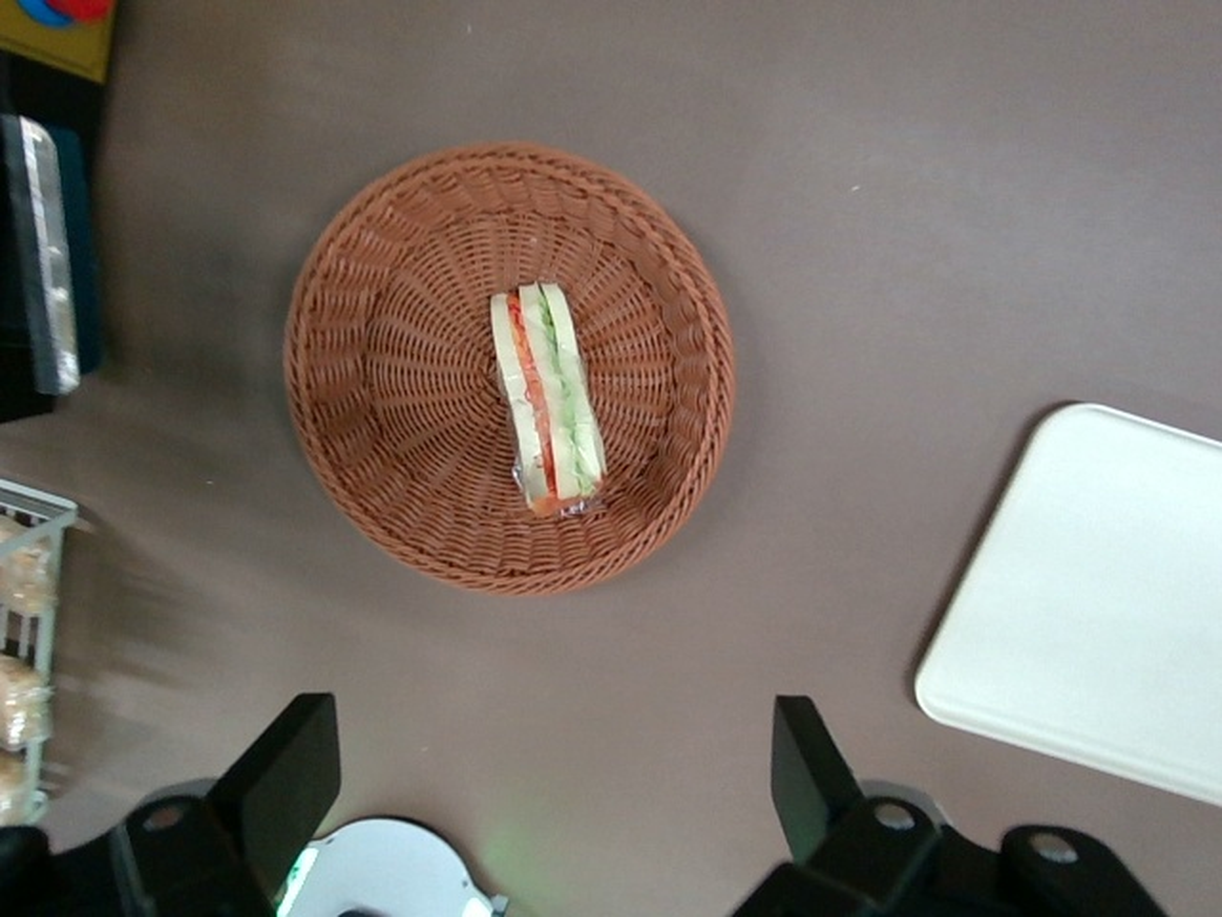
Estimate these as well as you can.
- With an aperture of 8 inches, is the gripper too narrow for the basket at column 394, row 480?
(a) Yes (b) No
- a
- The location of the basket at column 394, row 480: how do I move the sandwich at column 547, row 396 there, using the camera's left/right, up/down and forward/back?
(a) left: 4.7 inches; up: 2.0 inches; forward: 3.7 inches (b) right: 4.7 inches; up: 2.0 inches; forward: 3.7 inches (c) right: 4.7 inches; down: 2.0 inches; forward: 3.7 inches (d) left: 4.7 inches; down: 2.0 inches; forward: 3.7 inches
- d
